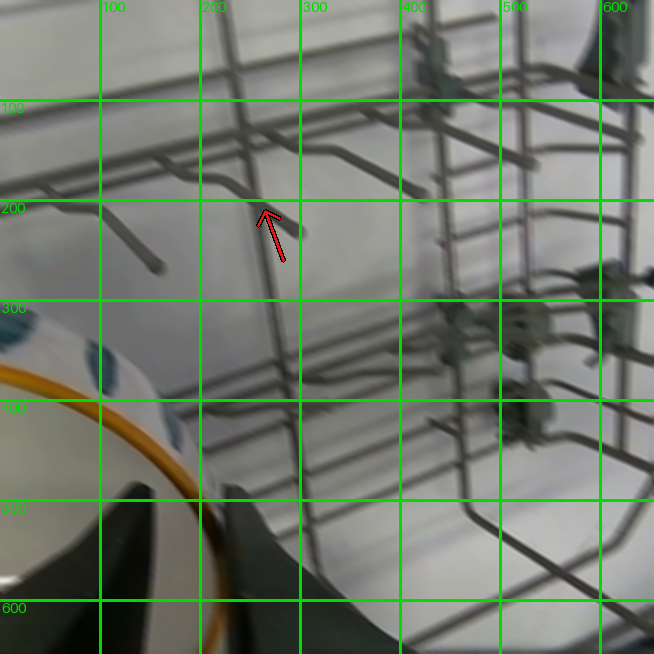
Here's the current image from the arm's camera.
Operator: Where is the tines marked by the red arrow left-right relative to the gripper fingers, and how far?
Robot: It's 0.9 in to the right.
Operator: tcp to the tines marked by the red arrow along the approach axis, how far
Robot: It's 7.2 in.
